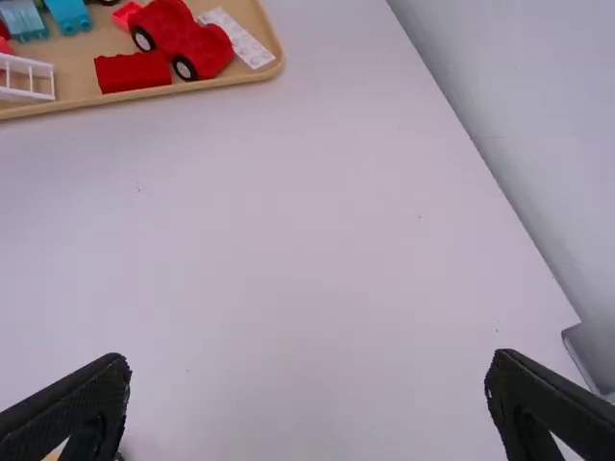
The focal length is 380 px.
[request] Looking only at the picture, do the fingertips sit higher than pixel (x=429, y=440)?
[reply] Yes.
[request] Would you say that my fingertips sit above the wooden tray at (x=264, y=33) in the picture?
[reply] No.
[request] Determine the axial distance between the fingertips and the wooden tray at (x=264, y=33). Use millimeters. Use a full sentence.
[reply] For the fingertips to be even with the wooden tray at (x=264, y=33), the arm must advance 413 millimeters.
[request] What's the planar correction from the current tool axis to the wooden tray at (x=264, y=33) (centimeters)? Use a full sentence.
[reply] It's 5.3 centimeters left and 9.4 centimeters up in the gripper's frame.
